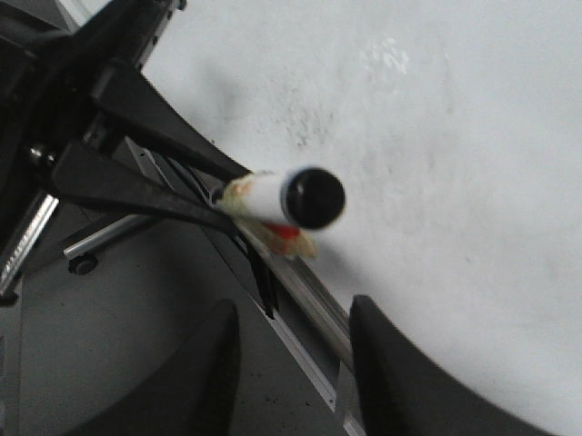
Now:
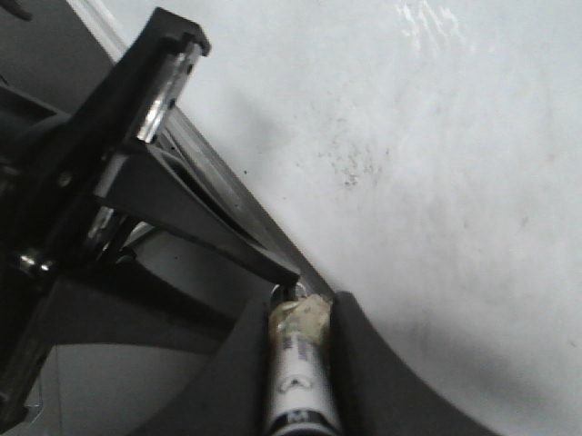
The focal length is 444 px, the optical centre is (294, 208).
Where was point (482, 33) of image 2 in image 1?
[402, 14]
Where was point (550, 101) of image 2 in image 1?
[450, 66]
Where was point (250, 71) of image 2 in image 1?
[220, 51]
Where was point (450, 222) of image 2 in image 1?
[378, 170]
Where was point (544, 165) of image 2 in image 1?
[445, 118]
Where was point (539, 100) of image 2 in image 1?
[442, 66]
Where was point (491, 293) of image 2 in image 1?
[408, 226]
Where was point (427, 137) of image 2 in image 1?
[362, 101]
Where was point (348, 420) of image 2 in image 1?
on the gripper
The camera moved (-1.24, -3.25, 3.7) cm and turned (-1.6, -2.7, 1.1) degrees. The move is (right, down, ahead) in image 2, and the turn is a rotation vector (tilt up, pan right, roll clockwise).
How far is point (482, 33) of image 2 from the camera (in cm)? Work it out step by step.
Same point in image 1: (402, 14)
Lens distortion: small
Corrected for the turn = (402, 14) rotated by (1.6, 2.7, -1.1) degrees = (422, -6)
Parallax in x = 422 - 482 = -60 px
Pixels from centre = 422 - 294 = 128 px
Depth = (focal length * move right - pixels from centre * move ahead) / parallax = (444 * (-1.24) - 128 * 3.7) / (-60) = (-550.56 - 473.6) / (-60) = -1024.16 / (-60) = 17.1 cm
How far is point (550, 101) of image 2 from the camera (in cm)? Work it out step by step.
Same point in image 1: (450, 66)
Lens distortion: small
Corrected for the turn = (450, 66) rotated by (1.6, 2.7, -1.1) degrees = (473, 46)
Parallax in x = 473 - 550 = -77 px
Pixels from centre = 473 - 294 = 179 px
Depth = (focal length * move right - pixels from centre * move ahead) / parallax = (444 * (-1.24) - 179 * 3.7) / (-77) = (-550.56 - 662.3) / (-77) = -1212.86 / (-77) = 15.8 cm
